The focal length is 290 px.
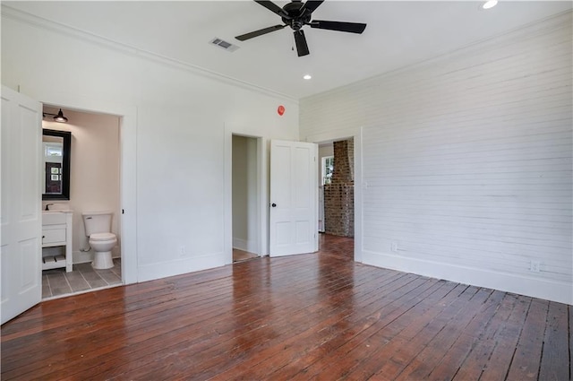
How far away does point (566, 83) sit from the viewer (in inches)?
121

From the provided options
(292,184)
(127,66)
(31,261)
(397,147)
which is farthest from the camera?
(292,184)

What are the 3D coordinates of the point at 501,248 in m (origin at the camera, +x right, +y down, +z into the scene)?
(2.57, 0.69, 3.42)

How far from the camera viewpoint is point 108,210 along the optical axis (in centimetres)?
492

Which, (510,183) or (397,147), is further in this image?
(397,147)

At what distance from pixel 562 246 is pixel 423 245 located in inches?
56.4

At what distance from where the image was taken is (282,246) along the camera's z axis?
522cm

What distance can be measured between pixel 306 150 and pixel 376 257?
2.32 m

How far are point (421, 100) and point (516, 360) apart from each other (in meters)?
3.25

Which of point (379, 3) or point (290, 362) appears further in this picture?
point (379, 3)

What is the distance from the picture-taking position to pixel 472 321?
2654 millimetres

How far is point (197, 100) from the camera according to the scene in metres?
4.31

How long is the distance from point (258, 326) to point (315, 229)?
322cm

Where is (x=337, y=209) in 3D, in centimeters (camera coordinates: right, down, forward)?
(139, 52, 792)

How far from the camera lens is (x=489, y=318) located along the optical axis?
2.71m

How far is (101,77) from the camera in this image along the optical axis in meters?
3.46

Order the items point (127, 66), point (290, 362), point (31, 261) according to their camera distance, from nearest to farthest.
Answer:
1. point (290, 362)
2. point (31, 261)
3. point (127, 66)

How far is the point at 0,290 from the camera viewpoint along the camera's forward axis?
99.7 inches

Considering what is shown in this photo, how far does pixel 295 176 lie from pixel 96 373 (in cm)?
404

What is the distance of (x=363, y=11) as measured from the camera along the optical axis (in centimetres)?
292

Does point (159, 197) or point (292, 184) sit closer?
point (159, 197)

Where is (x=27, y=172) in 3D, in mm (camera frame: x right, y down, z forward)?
(-2618, -181, 2900)

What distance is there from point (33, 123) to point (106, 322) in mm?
2165
